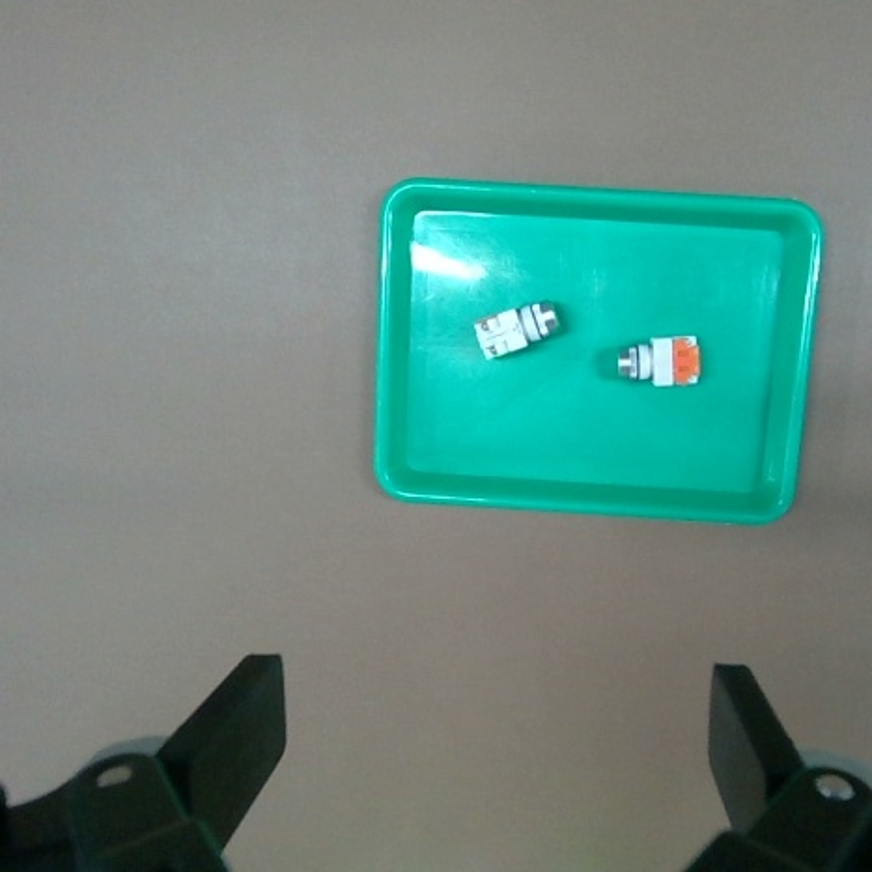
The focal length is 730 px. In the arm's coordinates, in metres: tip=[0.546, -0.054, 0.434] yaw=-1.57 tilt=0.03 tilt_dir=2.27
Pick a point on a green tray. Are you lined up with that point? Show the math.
Green tray: at (540, 428)
Spot straight below the gripper: (545, 449)
Error right in the image ≈ -0.004 m
Error up in the image ≈ 0.017 m
Image right, in the arm's axes = (cos(yaw), sin(yaw)) = (cos(-1.57), sin(-1.57)) = (0.001, -1.000)
Image up, in the arm's axes = (-sin(yaw), cos(yaw)) = (1.000, 0.001)
Move = error right × image right + error up × image up = -0.004 × (0.001, -1.000) + 0.017 × (1.000, 0.001) = (0.017, 0.004) m
Target = tip + move = (0.546, -0.054) + (0.017, 0.004) = (0.563, -0.050) m
Length of the move = √(0.017² + 0.004²) = 0.017 m
Lined up (within 0.02 m)? 0.017 < 0.02, so yes
